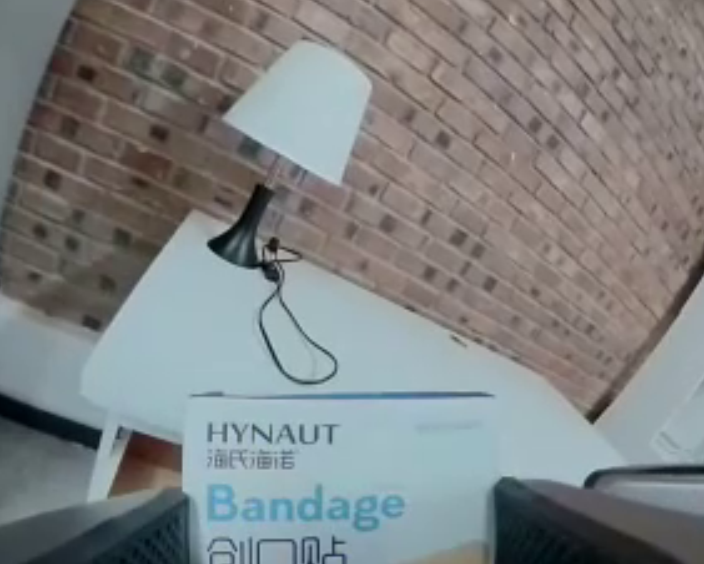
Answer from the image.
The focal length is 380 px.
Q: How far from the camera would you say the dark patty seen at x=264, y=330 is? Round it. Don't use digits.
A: Not visible
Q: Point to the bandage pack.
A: x=340, y=542
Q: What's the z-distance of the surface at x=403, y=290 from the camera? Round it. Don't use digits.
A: Ninety-nine centimetres
